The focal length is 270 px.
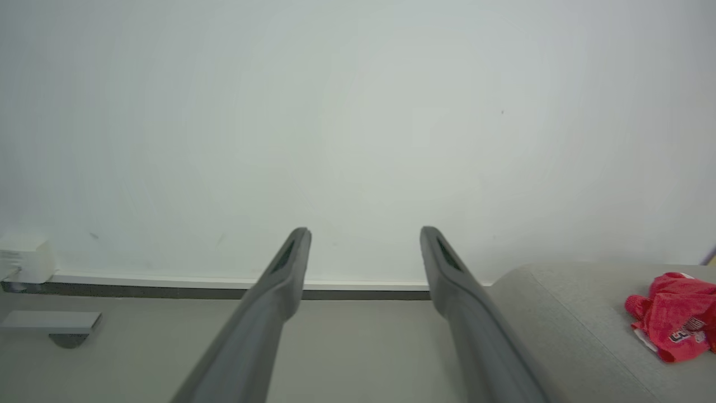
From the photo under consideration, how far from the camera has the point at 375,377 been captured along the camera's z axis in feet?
2.054

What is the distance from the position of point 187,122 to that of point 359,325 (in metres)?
0.631

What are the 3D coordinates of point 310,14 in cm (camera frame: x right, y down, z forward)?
(-8.4, -34.8, 46.6)

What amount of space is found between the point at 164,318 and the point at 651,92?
136.3cm

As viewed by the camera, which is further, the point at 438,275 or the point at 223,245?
the point at 223,245

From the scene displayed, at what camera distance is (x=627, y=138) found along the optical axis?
28.58 inches

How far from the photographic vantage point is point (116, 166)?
1.707 feet

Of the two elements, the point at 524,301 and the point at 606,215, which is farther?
the point at 606,215

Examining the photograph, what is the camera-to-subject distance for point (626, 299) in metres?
0.437

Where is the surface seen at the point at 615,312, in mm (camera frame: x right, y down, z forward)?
(440, 170, 444)

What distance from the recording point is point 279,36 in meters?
0.474

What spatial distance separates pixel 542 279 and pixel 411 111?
43.6 cm

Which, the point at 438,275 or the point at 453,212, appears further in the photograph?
the point at 453,212

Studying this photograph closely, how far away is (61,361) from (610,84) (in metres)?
1.364

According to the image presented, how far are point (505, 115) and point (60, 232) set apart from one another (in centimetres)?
103.0

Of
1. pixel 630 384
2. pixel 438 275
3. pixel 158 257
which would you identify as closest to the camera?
pixel 438 275

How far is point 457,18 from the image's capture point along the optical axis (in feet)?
1.683

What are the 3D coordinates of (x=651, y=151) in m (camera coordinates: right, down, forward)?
(0.873, -0.183, 0.763)

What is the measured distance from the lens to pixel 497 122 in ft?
2.083

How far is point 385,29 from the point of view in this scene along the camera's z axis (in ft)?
1.640

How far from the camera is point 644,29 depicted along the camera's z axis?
58.1 centimetres

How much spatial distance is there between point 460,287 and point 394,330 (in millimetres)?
752

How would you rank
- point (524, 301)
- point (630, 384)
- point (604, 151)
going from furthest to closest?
1. point (604, 151)
2. point (524, 301)
3. point (630, 384)
